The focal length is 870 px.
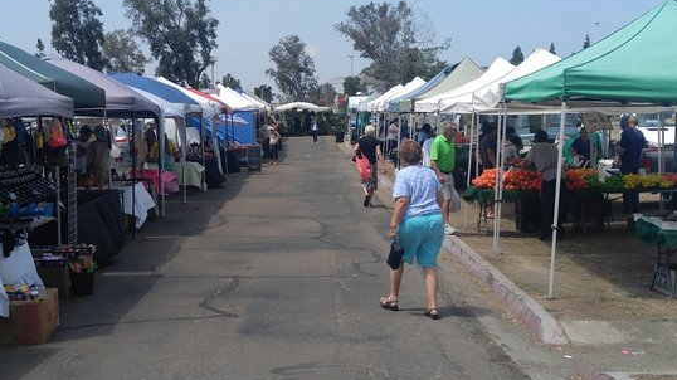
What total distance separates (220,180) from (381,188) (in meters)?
4.72

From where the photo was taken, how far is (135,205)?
14861 millimetres

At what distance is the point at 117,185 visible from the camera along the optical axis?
50.4 ft

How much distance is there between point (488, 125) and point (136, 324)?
16.5m

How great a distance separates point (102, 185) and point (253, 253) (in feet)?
12.6

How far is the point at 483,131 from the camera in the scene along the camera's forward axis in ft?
73.7

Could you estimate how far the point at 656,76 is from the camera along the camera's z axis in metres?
9.09

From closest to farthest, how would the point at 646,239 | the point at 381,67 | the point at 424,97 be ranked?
the point at 646,239, the point at 424,97, the point at 381,67

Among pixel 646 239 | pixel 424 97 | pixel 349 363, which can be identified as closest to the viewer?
pixel 349 363

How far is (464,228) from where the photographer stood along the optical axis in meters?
15.7

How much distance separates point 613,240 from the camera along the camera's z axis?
14.1m

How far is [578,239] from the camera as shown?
46.7 ft

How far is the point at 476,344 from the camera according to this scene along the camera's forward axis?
26.2 feet

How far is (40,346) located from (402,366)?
3.26 metres

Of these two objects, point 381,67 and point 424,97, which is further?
point 381,67

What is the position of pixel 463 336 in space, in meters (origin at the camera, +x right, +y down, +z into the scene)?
(1.17, 1.38, 8.23)

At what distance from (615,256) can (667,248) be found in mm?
2798

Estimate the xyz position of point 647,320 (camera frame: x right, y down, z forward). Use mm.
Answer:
(3007, 1273, 8662)

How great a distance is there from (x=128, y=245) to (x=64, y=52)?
35994 millimetres

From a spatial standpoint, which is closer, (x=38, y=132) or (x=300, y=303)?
(x=300, y=303)

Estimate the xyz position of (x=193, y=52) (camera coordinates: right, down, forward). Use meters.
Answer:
(-9.59, -9.08, 56.61)

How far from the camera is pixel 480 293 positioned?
1032cm

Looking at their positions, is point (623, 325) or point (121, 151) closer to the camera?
point (623, 325)
